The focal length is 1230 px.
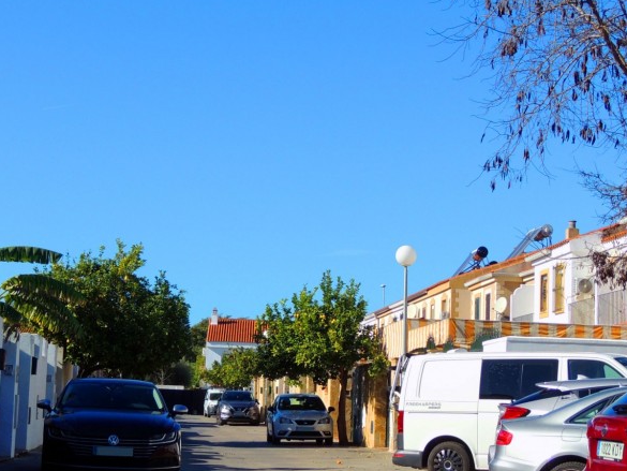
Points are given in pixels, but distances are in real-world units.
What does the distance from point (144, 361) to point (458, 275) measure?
712 inches

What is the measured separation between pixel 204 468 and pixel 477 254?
35556 mm

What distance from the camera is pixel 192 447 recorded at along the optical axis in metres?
33.4

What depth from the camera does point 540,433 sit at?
13795mm

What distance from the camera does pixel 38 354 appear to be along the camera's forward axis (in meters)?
29.6

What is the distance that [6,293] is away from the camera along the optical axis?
2974 centimetres

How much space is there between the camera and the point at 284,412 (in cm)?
4019

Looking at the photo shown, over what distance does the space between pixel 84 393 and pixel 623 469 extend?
11.8 metres

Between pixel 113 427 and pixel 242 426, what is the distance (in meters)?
45.3

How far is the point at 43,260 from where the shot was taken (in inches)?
1106

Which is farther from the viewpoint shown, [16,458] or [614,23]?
[16,458]

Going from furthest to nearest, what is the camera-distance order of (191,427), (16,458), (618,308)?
(191,427), (618,308), (16,458)

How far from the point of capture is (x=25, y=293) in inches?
1173

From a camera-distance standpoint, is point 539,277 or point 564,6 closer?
point 564,6

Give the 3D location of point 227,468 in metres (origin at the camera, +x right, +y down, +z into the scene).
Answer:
(-1.69, 4.57, 24.20)

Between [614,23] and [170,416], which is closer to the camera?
[614,23]

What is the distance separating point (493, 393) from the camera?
19.6m

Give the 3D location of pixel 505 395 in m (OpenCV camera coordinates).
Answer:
(3.01, 2.51, 19.50)

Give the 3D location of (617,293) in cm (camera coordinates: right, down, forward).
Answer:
(976, 185, 3978)

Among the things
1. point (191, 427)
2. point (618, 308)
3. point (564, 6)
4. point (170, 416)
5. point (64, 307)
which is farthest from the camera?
point (191, 427)

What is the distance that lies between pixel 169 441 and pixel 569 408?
6.69 m

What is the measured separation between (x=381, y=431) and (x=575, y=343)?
46.5 feet

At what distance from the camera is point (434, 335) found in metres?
34.3
